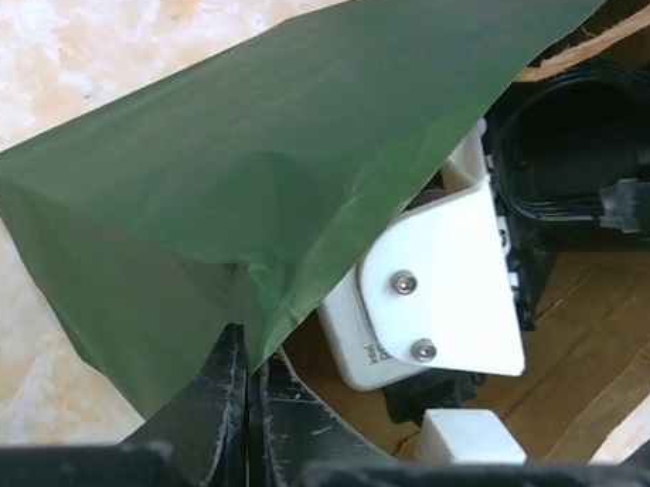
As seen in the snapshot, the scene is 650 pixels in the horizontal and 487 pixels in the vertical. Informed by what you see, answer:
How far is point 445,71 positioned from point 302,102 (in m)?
0.036

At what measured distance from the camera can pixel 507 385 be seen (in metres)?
0.216

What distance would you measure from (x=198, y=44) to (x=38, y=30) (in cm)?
11.8

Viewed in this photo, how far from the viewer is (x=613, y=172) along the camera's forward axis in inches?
7.29

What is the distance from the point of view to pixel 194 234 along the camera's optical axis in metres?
0.134

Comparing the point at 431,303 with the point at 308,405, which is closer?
the point at 308,405

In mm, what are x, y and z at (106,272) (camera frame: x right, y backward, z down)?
(-63, -169, 8)

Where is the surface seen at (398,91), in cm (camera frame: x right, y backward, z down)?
(1.5, -13.5, -3.2)

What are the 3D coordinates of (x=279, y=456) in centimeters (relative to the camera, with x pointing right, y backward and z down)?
(-0.6, -7.4, 2.6)

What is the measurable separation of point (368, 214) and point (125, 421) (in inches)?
10.87

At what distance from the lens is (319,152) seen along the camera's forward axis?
12.8 cm

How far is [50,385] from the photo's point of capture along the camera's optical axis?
335 mm

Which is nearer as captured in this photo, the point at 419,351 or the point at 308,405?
the point at 308,405

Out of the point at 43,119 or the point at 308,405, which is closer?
the point at 308,405

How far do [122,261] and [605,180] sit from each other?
13.8cm

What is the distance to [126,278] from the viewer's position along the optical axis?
16.0cm

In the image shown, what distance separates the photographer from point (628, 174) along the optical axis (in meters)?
0.183

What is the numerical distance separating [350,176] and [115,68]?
0.371 m

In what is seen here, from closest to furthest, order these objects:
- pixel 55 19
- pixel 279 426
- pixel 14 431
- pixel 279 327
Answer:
1. pixel 279 426
2. pixel 279 327
3. pixel 14 431
4. pixel 55 19

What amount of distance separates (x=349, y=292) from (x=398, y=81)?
1.90 inches

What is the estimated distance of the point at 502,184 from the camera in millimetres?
188

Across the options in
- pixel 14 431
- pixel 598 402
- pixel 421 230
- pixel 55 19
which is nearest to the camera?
pixel 421 230

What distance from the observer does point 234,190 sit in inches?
5.37
